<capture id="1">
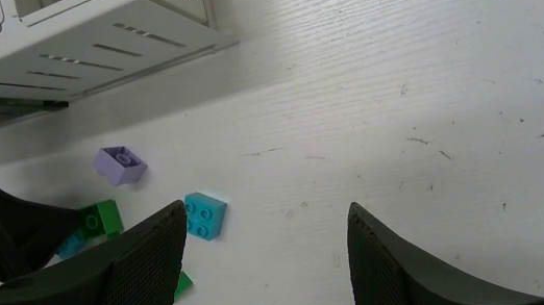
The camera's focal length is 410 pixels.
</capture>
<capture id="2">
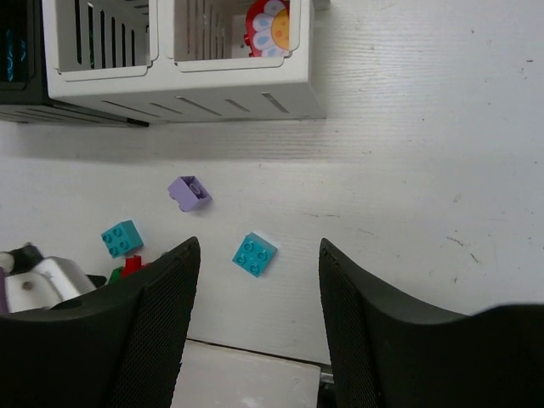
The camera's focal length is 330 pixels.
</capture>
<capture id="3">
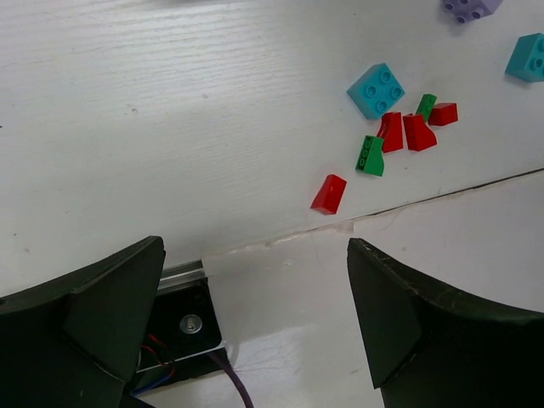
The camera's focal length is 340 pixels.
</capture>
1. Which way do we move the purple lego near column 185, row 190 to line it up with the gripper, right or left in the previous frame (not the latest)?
right
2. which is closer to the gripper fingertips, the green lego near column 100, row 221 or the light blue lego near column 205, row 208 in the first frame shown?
the light blue lego
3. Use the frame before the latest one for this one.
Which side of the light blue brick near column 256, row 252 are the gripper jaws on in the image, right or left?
right
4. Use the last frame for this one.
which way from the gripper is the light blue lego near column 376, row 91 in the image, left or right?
right
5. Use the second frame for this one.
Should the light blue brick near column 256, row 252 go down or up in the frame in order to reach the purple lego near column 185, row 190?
up
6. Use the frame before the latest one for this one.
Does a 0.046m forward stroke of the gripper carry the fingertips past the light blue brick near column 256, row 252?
nope
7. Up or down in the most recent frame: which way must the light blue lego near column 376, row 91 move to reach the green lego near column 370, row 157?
down
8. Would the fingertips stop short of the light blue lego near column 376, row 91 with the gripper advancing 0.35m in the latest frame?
nope
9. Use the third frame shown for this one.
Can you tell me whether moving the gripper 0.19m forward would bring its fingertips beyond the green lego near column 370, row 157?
yep
